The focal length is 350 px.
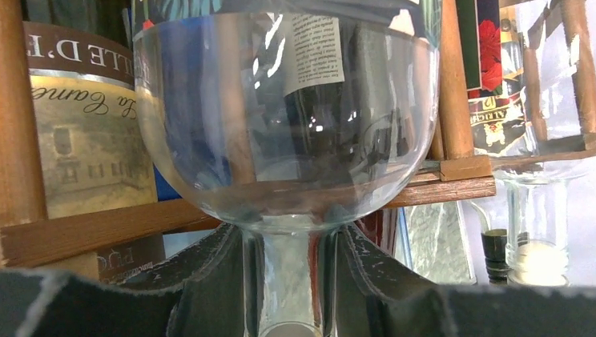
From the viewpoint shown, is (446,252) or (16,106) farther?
(446,252)

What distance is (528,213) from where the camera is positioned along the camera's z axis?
0.659ft

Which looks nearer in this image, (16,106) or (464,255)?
(16,106)

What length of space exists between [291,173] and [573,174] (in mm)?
186

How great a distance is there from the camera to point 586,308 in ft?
0.10

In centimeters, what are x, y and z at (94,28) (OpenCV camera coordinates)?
(-7.6, -5.2, 13.2)

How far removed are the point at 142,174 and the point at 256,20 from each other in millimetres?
92

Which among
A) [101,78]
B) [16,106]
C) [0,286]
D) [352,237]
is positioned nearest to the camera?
[0,286]

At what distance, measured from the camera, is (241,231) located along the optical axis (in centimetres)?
11.0

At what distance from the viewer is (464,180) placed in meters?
0.14

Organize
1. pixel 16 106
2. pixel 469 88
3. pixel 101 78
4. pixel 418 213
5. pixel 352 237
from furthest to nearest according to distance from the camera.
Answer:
1. pixel 418 213
2. pixel 469 88
3. pixel 101 78
4. pixel 352 237
5. pixel 16 106

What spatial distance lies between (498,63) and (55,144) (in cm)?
19.3

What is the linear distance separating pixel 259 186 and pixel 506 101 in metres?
0.22

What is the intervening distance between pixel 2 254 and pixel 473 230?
57.0cm

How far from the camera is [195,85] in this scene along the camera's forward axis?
0.08 meters

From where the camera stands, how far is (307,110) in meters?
0.08

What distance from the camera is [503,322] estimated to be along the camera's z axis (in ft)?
0.10

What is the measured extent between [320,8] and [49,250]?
0.243 feet

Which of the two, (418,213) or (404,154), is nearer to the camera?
(404,154)

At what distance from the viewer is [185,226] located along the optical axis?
12.1 centimetres

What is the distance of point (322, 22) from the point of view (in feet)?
0.24

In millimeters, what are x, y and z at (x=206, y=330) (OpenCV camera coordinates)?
(-19, 34, 71)

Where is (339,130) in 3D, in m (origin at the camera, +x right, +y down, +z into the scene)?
(0.009, -0.008, 0.078)
